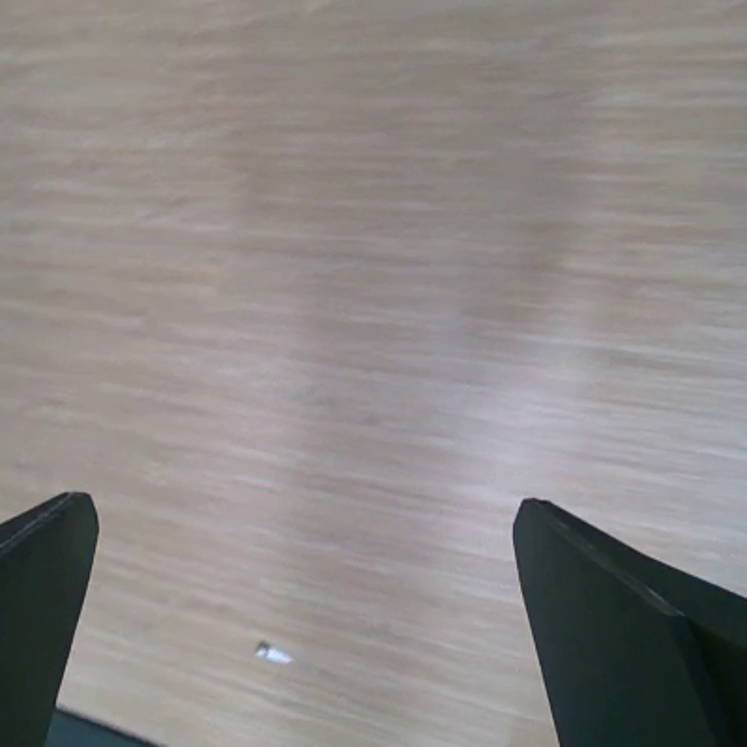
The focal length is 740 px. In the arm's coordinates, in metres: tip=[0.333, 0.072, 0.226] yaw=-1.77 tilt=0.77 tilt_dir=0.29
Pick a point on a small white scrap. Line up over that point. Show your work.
Small white scrap: pixel (266, 652)
Spot straight below the gripper: (497, 369)
Gap right in the image ≈ -0.124 m
Gap up in the image ≈ -0.179 m
Image right, in the arm's axes = (cos(yaw), sin(yaw)) = (cos(-1.77), sin(-1.77)) = (-0.198, -0.980)
Image up, in the arm's axes = (-sin(yaw), cos(yaw)) = (0.980, -0.198)
Move = gap right × image right + gap up × image up = -0.124 × (-0.198, -0.980) + (-0.179) × (0.980, -0.198) = (-0.151, 0.157) m
New position = tip + move = (0.333, 0.072) + (-0.151, 0.157) = (0.182, 0.229) m
Distance to move = √((-0.151)² + 0.157²) = 0.218 m
Lined up already (within 0.02 m)? 0.218 ≥ 0.02, so no
